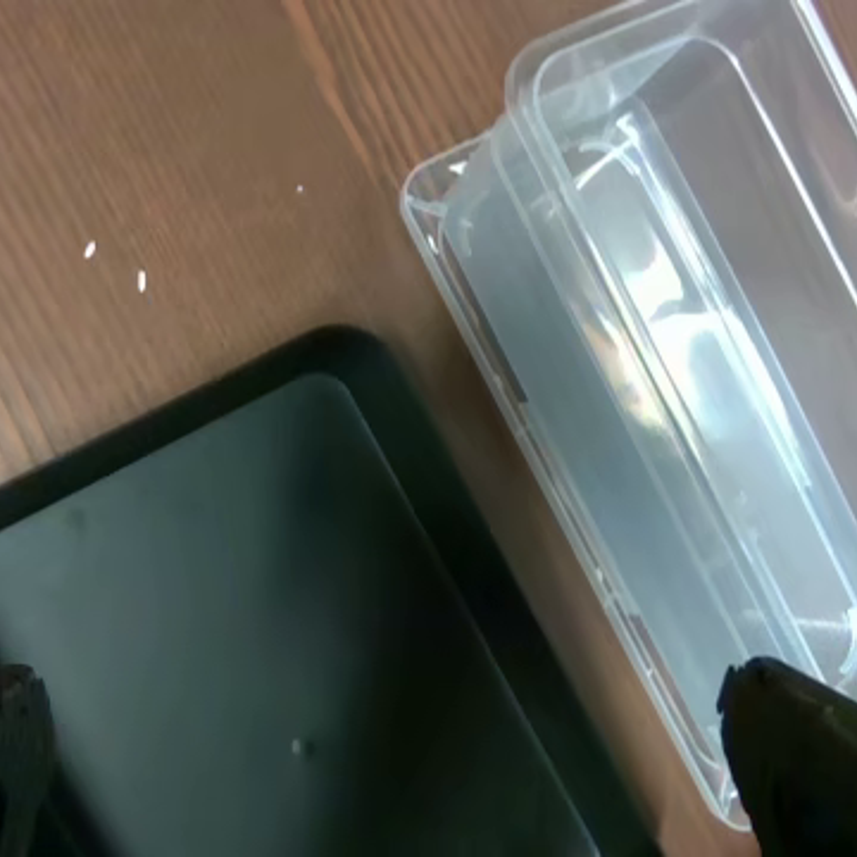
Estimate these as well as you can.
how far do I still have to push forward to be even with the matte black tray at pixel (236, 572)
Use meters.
Still 0.17 m.
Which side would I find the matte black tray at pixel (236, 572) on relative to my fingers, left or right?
Confirmed: left.
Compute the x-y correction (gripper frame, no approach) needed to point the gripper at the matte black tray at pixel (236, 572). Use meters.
It's 0.05 m left and 0.10 m down in the gripper's frame.
